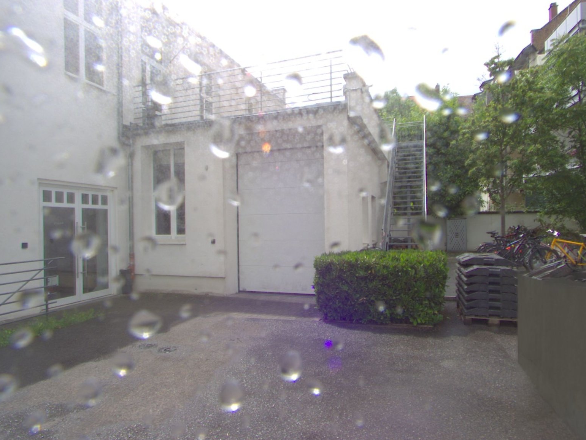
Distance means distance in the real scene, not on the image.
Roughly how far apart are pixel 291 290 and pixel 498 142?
29.8 feet

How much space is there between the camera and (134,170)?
9662 millimetres

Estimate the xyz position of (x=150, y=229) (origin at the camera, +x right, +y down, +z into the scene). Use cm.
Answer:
(-375, 24, 983)

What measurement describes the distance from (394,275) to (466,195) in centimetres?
1336

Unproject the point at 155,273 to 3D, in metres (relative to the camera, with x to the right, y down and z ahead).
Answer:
(-3.48, 1.31, 9.42)

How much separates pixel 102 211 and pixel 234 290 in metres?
4.05

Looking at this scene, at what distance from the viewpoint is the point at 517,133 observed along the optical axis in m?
12.5

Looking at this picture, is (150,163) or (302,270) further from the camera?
(150,163)

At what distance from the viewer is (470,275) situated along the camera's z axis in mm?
5529

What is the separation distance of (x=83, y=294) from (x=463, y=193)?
50.1ft

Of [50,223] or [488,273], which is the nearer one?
[488,273]

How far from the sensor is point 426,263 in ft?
18.2

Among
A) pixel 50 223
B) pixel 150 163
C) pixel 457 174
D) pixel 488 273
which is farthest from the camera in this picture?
pixel 457 174

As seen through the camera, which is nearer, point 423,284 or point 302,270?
point 423,284

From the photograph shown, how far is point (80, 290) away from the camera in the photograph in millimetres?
8426

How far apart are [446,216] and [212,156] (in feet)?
39.0

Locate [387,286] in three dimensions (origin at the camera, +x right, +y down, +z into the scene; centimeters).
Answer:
(142, 96, 560)

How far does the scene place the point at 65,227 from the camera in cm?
1033

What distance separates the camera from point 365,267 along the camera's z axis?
224 inches

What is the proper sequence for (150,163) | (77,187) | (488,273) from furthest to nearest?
1. (150,163)
2. (77,187)
3. (488,273)

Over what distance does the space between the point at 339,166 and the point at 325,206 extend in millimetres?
1188

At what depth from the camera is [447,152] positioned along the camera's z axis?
57.4 ft

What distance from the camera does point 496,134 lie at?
42.9 ft
